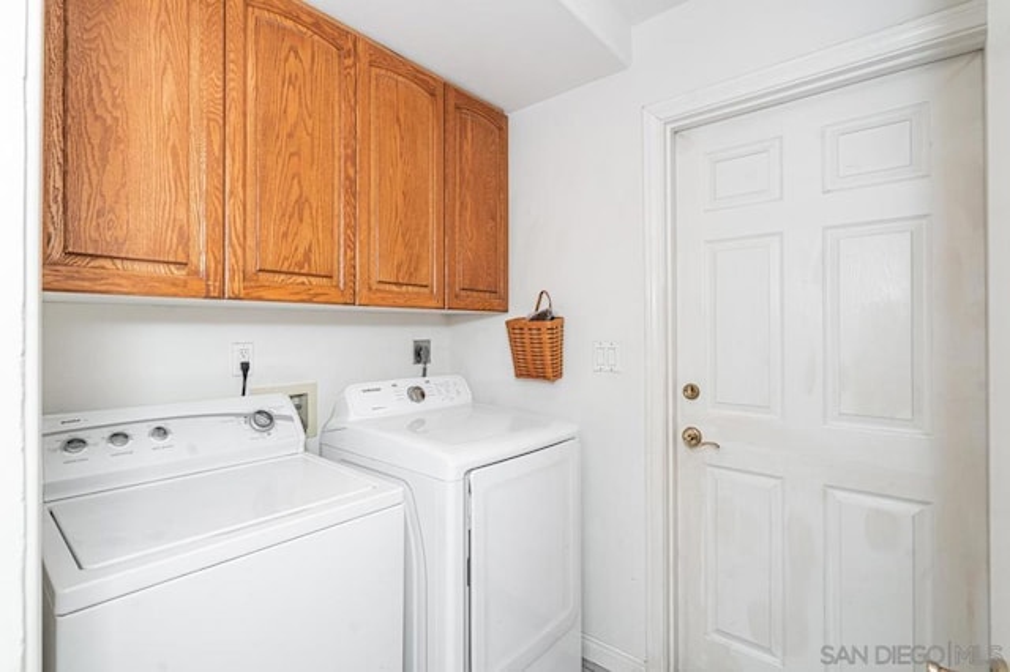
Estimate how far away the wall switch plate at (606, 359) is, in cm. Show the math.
Edges: (606, 341), (606, 374)
True span ~ 12.5 cm
Span in the image = 374 - 341 = 33 px
Focal length ~ 480 px
Distance from the camera = focal length * true span / span in the image = 480 * 12.5 / 33 = 181.8 cm
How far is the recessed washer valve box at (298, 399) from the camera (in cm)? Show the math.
Edges: (248, 393), (317, 393)
True span ~ 25.8 cm
Span in the image = 317 - 248 = 69 px
Distance from the camera = focal length * true span / span in the image = 480 * 25.8 / 69 = 179.5 cm
